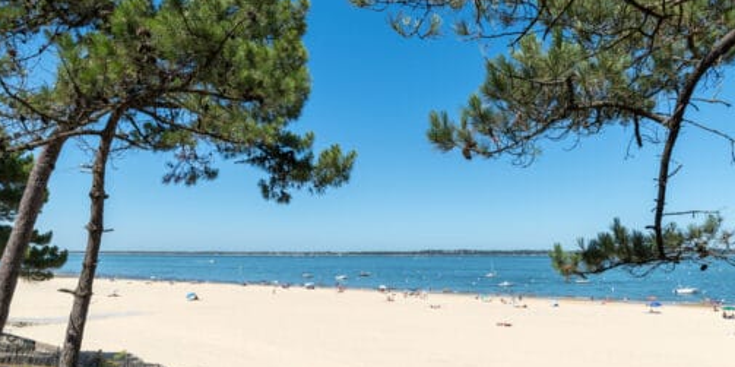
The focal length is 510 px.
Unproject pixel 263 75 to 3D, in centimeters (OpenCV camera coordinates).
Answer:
(-111, -116, 571)

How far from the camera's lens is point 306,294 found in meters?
53.7

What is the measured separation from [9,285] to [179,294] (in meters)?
45.8

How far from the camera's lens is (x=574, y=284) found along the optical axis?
69.6 metres

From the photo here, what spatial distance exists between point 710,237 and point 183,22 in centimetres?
509

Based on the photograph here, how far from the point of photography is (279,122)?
7299 mm

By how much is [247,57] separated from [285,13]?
3.76 feet

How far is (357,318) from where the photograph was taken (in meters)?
33.5

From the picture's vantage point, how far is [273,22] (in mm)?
6358

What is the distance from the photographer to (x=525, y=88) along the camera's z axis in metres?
4.25

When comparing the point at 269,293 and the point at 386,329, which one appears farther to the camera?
the point at 269,293

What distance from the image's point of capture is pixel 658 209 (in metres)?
2.79

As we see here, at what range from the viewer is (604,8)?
3823mm

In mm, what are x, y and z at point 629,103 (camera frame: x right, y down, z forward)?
(2041, -625, 3924)

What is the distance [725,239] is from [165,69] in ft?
18.7

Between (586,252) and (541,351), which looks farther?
(541,351)

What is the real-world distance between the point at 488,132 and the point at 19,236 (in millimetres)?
8148

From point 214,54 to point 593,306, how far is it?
138 ft

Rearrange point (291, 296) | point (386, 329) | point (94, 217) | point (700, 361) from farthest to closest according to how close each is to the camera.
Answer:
point (291, 296) → point (386, 329) → point (700, 361) → point (94, 217)

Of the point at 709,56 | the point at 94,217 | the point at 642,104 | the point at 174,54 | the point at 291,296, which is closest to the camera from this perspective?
the point at 709,56

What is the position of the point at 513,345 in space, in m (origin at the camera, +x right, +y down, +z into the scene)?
(6.51, 7.22, 22.24)

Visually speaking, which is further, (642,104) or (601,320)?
(601,320)

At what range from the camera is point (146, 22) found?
17.4ft
